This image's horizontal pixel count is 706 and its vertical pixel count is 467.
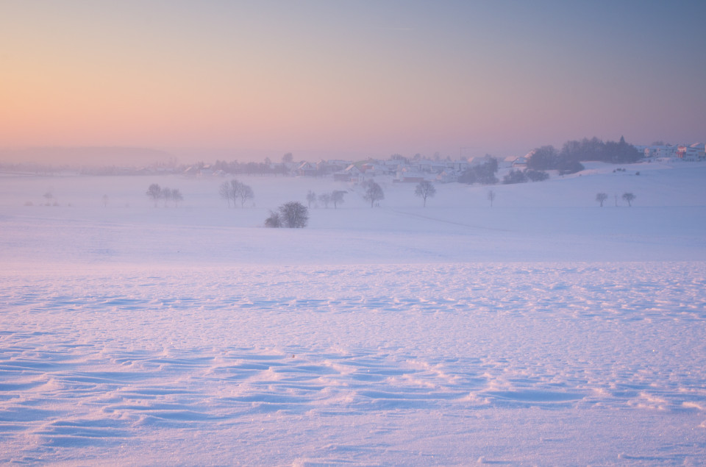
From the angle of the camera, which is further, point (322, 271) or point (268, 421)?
point (322, 271)

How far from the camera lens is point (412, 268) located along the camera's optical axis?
15.3 m

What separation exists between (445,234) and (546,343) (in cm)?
3195

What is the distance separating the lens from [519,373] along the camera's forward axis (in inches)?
222

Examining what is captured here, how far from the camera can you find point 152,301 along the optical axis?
972cm

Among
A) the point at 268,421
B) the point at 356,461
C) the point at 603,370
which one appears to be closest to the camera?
the point at 356,461

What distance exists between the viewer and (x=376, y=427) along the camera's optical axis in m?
4.18

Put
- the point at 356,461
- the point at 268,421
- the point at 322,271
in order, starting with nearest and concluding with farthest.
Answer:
the point at 356,461 < the point at 268,421 < the point at 322,271

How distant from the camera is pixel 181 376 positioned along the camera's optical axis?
5.33 meters

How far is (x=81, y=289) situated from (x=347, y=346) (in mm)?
7591

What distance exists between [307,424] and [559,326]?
560 centimetres

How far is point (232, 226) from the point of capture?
42.7 m

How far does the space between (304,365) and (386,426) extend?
1873 millimetres

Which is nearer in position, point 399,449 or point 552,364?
point 399,449

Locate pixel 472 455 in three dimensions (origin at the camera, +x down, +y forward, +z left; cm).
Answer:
(185, 375, -100)

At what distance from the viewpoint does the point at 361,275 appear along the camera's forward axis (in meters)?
13.6

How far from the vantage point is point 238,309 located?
9.20m

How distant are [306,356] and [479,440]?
2887 mm

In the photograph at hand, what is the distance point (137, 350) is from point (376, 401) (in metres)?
3.62

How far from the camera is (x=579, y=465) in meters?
3.59

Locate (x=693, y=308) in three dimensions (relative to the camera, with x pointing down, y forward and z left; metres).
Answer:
(1.55, 9.29, -7.06)

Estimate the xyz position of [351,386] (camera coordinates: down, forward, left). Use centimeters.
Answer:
(176, 515, 2)
